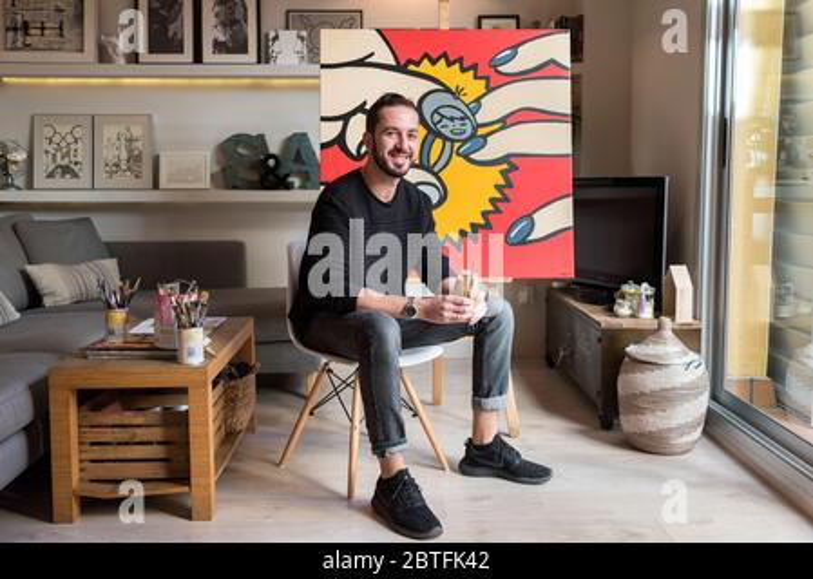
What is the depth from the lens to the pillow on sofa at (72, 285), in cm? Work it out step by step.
Edges: (31, 282), (120, 275)
Physical size across the view ≈ 37.5 cm
Size in pixels = sqrt((120 - 31)^2 + (282 - 275)^2) = 89 px
Focal length ≈ 810 px
Distance = focal length * physical size / size in pixels = 810 * 37.5 / 89 = 341.3 cm
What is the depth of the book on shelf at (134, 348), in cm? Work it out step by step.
Edges: (80, 349), (176, 352)
Physical size across the view ≈ 25.8 cm
Size in pixels = sqrt((176 - 80)^2 + (352 - 349)^2) = 96 px
Distance = focal length * physical size / size in pixels = 810 * 25.8 / 96 = 217.7 cm
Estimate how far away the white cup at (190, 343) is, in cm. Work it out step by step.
Edges: (191, 327), (191, 365)
Physical size across the view ≈ 9.8 cm
Size in pixels = 365 - 327 = 38 px
Distance = focal length * physical size / size in pixels = 810 * 9.8 / 38 = 208.9 cm
